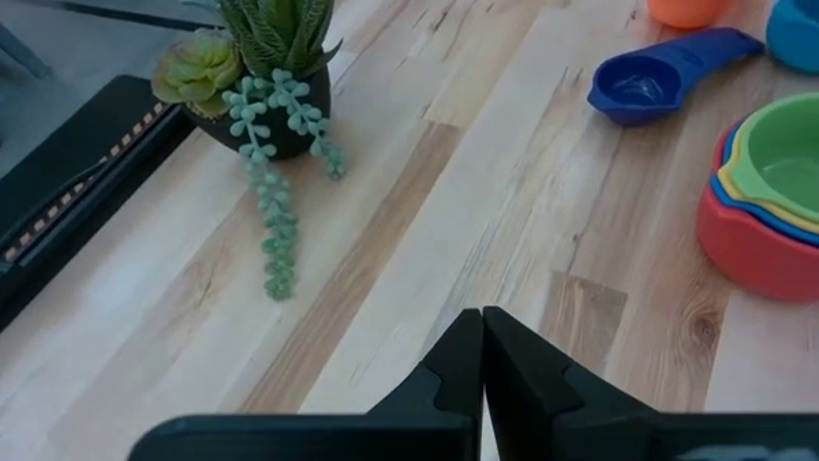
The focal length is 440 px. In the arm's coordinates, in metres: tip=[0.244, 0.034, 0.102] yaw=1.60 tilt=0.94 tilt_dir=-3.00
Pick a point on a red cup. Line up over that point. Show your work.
Red cup: at (793, 272)
Where the gripper would land: (500, 428)
Error right in the image: about 0.127 m
Error up in the image: about 0.048 m
Image right, in the arm's axes = (cos(yaw), sin(yaw)) = (cos(1.60), sin(1.60)) = (-0.029, 1.000)
Image up, in the arm's axes = (-sin(yaw), cos(yaw)) = (-1.000, -0.029)
Move = error right * image right + error up * image up = 0.127 * (-0.029, 1.000) + 0.048 * (-1.000, -0.029) = (-0.052, 0.126) m
Target = tip + move = (0.244, 0.034) + (-0.052, 0.126) = (0.192, 0.160) m
Distance to move = sqrt((-0.052)^2 + 0.126^2) = 0.136 m
Already lined up (within 0.02 m)? 0.136 >= 0.02, so no
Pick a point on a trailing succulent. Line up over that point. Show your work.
Trailing succulent: at (265, 94)
Where the gripper would land: (500, 428)
Error right in the image: about -0.130 m
Error up in the image: about 0.191 m
Image right, in the arm's axes = (cos(yaw), sin(yaw)) = (cos(1.60), sin(1.60)) = (-0.029, 1.000)
Image up, in the arm's axes = (-sin(yaw), cos(yaw)) = (-1.000, -0.029)
Move = error right * image right + error up * image up = -0.130 * (-0.029, 1.000) + 0.191 * (-1.000, -0.029) = (-0.187, -0.136) m
Target = tip + move = (0.244, 0.034) + (-0.187, -0.136) = (0.057, -0.102) m
Distance to move = sqrt((-0.187)^2 + (-0.136)^2) = 0.231 m
Already lined up (within 0.02 m)? 0.231 >= 0.02, so no
